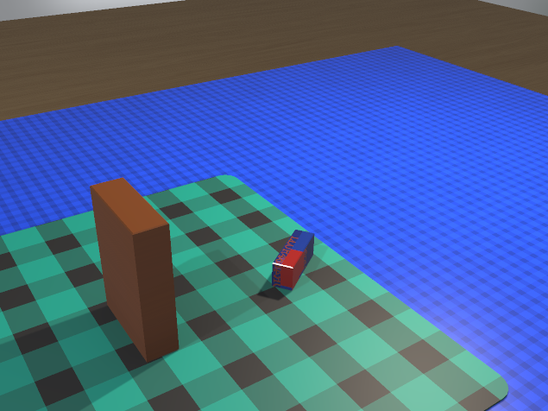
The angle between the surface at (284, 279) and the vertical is 0°.
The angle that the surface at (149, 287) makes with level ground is 90°.
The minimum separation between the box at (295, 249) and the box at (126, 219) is 0.103 m.
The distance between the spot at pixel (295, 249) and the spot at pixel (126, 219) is 0.177 m.
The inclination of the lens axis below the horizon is 30°.
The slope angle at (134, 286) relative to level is 90°.
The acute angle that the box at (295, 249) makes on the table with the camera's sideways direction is 69°.
